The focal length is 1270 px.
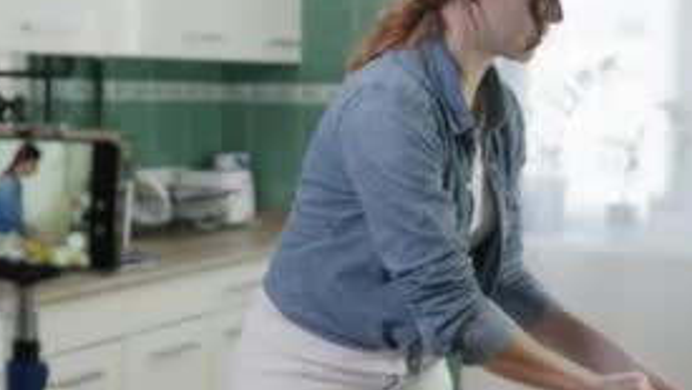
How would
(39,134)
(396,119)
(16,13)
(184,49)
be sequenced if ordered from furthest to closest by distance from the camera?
(184,49) → (16,13) → (396,119) → (39,134)

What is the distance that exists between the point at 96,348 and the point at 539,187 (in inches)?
55.5

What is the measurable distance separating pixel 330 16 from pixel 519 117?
209cm

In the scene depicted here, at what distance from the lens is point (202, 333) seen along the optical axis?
10.7 feet

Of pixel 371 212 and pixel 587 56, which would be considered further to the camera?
pixel 587 56

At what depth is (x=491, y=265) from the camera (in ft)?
6.60

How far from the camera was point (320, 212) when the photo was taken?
186 centimetres

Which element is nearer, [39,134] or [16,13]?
[39,134]

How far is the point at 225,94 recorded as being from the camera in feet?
13.9

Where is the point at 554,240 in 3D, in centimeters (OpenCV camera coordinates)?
(59, 13, 365)

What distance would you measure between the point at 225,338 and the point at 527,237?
923mm

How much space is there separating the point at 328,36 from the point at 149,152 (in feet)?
2.28

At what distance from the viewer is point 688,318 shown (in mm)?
3531

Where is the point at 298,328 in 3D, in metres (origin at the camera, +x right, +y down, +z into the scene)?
(-0.07, 0.20, 1.91)

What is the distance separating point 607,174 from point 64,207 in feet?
9.76

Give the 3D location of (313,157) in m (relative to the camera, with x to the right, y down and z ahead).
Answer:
(-0.05, -0.06, 1.87)

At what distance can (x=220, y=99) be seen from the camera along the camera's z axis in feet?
13.9

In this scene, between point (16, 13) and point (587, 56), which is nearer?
point (16, 13)

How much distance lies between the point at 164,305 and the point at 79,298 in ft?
1.17

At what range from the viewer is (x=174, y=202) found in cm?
371

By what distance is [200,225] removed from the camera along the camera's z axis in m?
3.73

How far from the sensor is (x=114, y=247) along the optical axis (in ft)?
2.38

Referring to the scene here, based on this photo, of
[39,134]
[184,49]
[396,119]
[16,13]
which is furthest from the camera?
[184,49]
